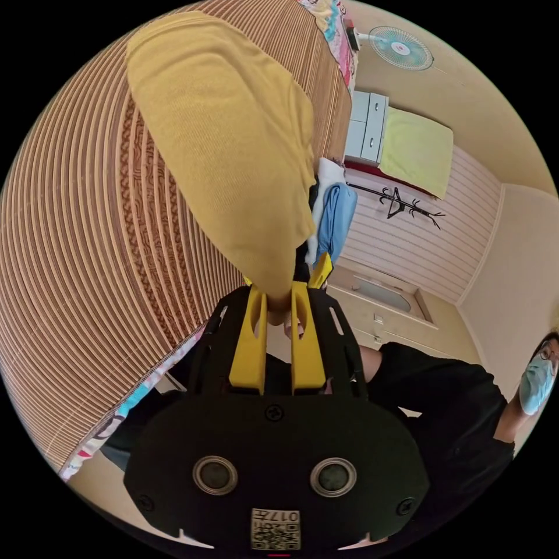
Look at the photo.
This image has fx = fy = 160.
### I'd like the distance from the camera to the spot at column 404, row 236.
~208.0cm

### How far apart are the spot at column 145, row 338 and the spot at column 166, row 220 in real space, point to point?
~15.5cm

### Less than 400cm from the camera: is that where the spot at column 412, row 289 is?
yes

